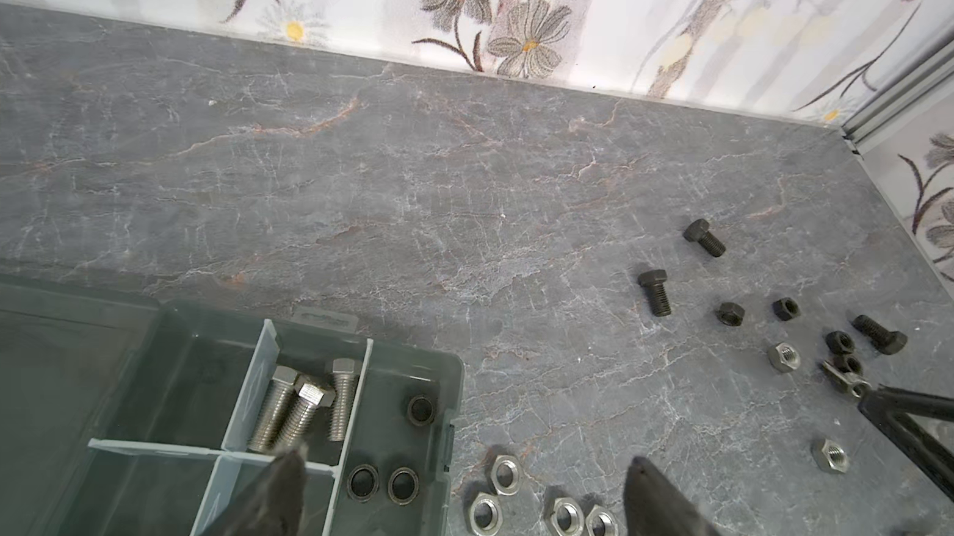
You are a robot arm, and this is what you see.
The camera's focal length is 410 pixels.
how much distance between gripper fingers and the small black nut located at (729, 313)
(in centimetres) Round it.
About 40 cm.
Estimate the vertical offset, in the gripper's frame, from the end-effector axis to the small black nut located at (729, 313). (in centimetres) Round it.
Down 15 cm.
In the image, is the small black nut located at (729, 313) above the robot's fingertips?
Yes.
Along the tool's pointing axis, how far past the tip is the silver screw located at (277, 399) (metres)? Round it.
About 0.14 m.
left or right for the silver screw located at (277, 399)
Left.
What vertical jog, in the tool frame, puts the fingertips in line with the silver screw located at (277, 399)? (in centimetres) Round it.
Down 12 cm.
